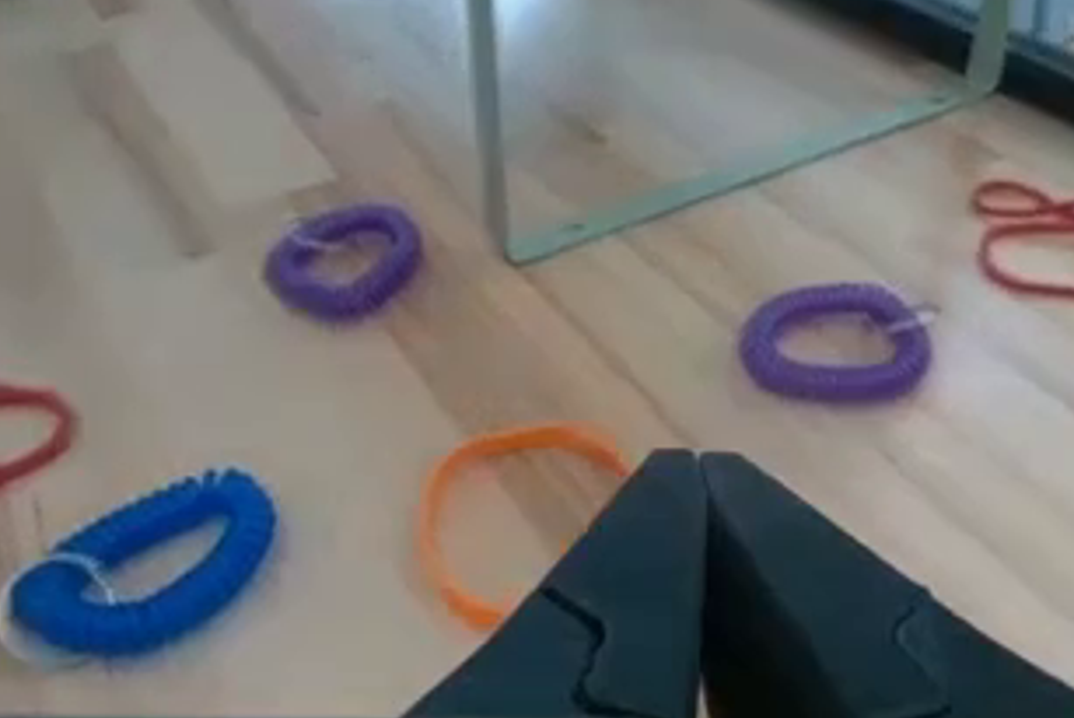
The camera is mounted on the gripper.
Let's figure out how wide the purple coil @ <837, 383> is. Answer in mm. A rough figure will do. Roughly 53 mm
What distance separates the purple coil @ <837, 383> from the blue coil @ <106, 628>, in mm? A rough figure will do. Roughly 187 mm
